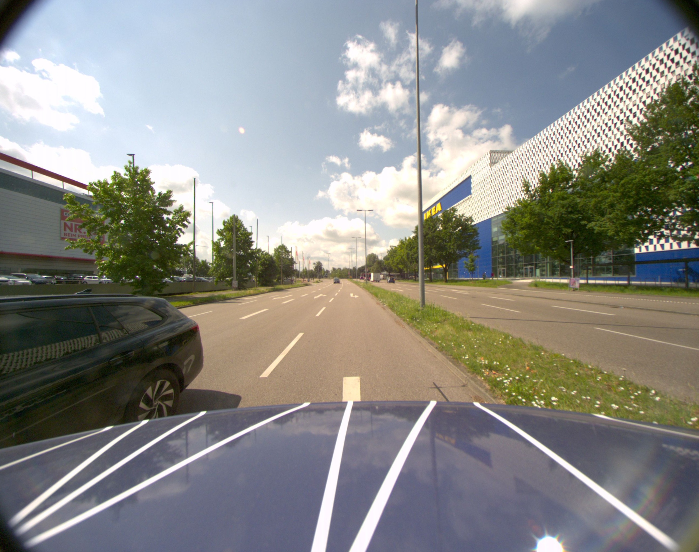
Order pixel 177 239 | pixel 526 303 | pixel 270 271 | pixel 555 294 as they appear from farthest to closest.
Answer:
pixel 270 271 → pixel 555 294 → pixel 177 239 → pixel 526 303

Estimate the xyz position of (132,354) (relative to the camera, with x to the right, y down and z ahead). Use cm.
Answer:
(-213, 74, 240)

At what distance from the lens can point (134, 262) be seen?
17015 mm

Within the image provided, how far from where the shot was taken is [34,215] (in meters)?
58.2

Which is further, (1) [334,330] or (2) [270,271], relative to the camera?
(2) [270,271]

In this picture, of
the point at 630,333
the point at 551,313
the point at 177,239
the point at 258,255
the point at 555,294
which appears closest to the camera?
the point at 630,333

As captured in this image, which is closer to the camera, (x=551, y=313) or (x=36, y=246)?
(x=551, y=313)

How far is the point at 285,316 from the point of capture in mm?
10718

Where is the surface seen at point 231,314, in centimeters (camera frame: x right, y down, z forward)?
(-587, 174, 1210)

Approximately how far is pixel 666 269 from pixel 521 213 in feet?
58.4

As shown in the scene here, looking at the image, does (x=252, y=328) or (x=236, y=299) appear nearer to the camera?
(x=252, y=328)

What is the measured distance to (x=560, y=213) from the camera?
23982 mm

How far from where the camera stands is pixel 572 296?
1868cm

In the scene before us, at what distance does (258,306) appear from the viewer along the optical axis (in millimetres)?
15295

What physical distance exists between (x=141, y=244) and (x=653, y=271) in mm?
53639

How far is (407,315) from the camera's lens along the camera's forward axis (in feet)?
28.1

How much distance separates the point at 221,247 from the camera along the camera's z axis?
1279 inches

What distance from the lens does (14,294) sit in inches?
596

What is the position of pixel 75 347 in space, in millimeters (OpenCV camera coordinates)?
(-2177, 543, 1936)

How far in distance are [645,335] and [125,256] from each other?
2888cm

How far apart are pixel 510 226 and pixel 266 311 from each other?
31.6 meters

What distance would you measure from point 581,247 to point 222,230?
142 ft

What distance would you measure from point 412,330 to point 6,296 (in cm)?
2382
